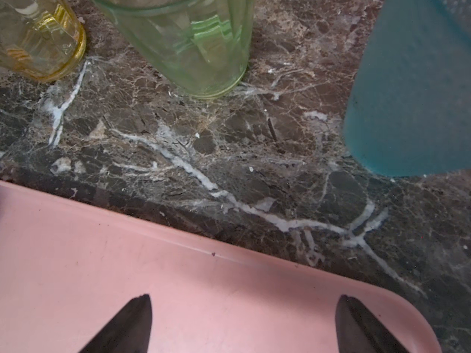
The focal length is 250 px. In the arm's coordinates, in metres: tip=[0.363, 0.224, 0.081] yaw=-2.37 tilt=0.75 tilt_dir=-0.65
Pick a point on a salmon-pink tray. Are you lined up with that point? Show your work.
Salmon-pink tray: pixel (243, 308)
Where the gripper would land if lowered vertically: (253, 285)
Offset right in the picture ≈ -0.006 m
Offset up in the picture ≈ -0.012 m
Picture right, in the arm's axes = (cos(yaw), sin(yaw)) = (cos(-2.37), sin(-2.37)) = (-0.717, -0.697)
Picture up, in the arm's axes = (-sin(yaw), cos(yaw)) = (0.697, -0.717)
Move = offset right × picture right + offset up × picture up = -0.006 × (-0.717, -0.697) + (-0.012) × (0.697, -0.717) = (-0.004, 0.013) m
Goal = tip + move = (0.363, 0.224) + (-0.004, 0.013) = (0.359, 0.237) m
Distance to move = √((-0.004)² + 0.013²) = 0.014 m
Lined up (within 0.02 m)? 0.014 < 0.02, so yes
